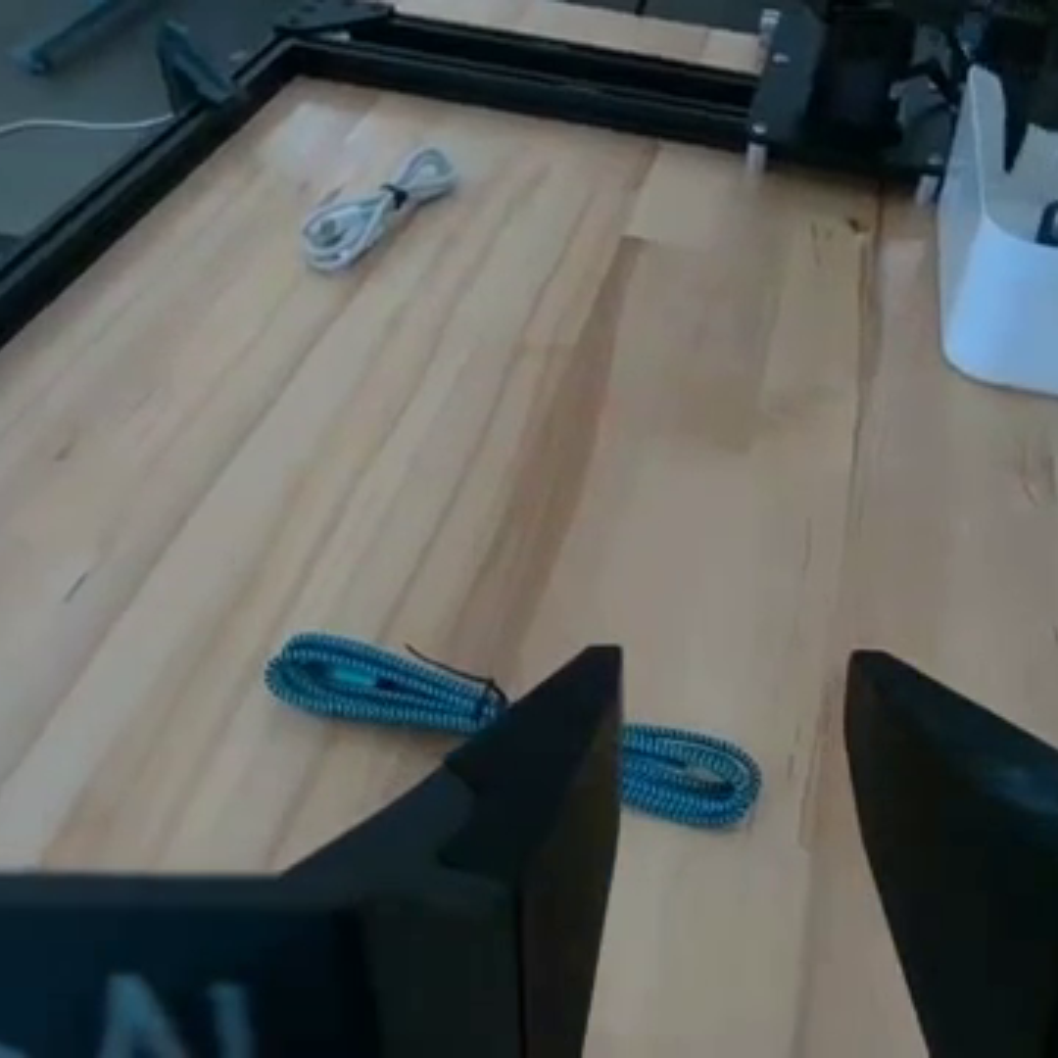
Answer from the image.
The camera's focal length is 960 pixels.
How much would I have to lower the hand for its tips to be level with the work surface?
0.198 metres
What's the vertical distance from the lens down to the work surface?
0.292 metres
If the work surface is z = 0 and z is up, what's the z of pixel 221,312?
0.000 metres
